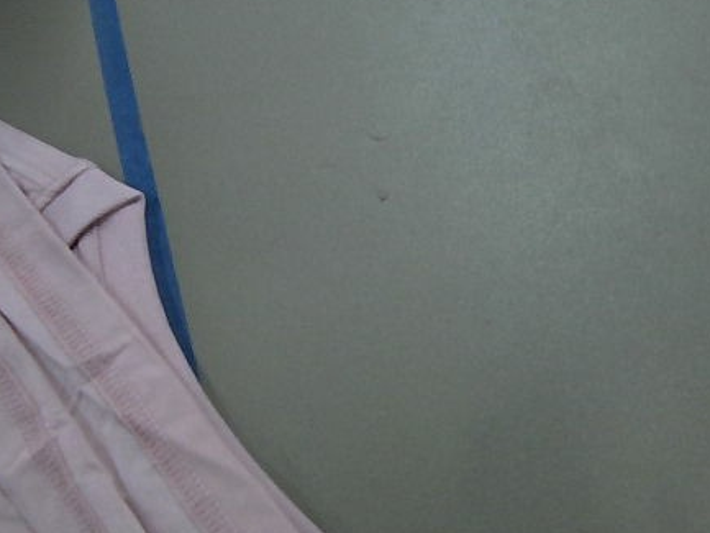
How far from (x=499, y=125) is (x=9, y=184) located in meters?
0.165

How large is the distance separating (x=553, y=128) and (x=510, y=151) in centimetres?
1.5

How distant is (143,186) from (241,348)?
0.221 ft

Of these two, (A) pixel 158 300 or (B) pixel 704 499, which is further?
(A) pixel 158 300

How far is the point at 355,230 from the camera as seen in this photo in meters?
0.236

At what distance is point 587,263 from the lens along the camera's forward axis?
8.76 inches

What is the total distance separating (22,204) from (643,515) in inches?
8.36

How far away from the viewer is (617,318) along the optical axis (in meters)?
0.216

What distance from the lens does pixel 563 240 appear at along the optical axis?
226 mm

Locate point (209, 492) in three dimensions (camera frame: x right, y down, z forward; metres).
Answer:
(-0.041, 0.063, 0.210)

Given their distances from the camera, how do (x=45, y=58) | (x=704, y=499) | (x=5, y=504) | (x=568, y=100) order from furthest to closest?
(x=45, y=58)
(x=568, y=100)
(x=5, y=504)
(x=704, y=499)

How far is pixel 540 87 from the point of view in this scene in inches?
9.59

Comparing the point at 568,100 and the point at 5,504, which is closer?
the point at 5,504

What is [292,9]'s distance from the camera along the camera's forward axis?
10.46 inches

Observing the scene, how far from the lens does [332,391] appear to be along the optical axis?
0.722 feet

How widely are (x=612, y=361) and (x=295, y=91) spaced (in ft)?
0.433

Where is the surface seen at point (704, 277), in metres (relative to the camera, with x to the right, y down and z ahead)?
(0.098, 0.003, 0.217)

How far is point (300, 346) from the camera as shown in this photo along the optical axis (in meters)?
0.226

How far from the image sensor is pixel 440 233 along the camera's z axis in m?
0.232

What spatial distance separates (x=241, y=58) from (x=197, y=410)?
0.400 ft

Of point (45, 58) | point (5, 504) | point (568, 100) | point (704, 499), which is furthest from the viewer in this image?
point (45, 58)

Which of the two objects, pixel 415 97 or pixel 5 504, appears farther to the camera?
pixel 415 97

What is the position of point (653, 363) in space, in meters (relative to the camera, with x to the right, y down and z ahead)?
(0.082, 0.027, 0.211)
